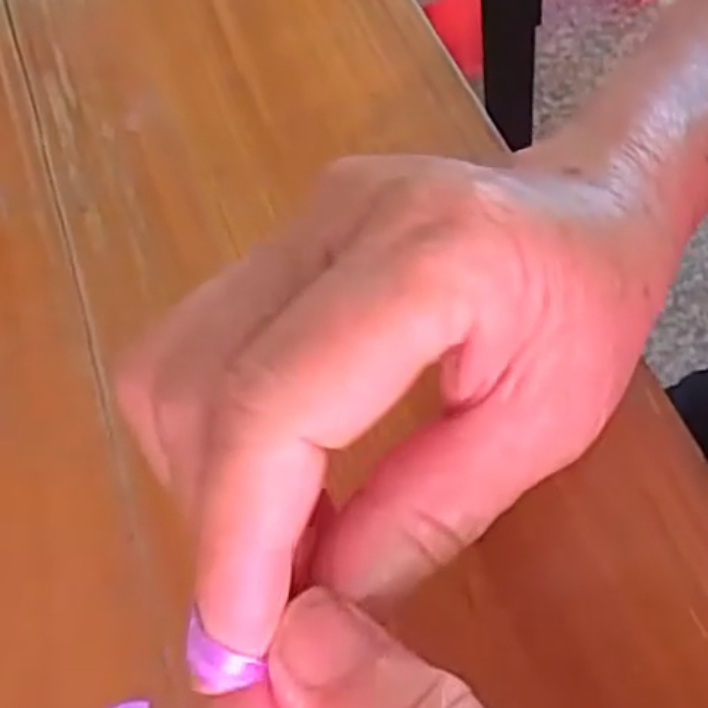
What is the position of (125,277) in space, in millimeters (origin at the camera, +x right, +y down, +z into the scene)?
(-68, -25, 288)

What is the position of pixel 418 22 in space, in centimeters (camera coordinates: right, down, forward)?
(2.5, -12.7, 32.8)

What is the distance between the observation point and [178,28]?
0.331 metres

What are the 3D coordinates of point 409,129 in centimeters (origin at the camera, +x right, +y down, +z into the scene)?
(2.0, -7.9, 30.4)

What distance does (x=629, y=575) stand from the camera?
237 mm

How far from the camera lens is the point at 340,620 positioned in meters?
0.153

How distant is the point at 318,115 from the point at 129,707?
183 millimetres

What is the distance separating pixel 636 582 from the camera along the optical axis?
0.237 meters

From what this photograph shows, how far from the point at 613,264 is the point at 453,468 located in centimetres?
4.9

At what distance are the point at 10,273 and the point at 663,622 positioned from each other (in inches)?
8.47

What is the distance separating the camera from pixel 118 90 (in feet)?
1.059

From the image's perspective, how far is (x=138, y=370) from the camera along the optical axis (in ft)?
0.560

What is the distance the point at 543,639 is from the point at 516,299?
0.369ft

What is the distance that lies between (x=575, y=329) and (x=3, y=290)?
0.641ft

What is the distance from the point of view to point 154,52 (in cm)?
32.8

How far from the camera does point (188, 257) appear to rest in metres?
0.290

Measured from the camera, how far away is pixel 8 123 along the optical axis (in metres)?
0.322
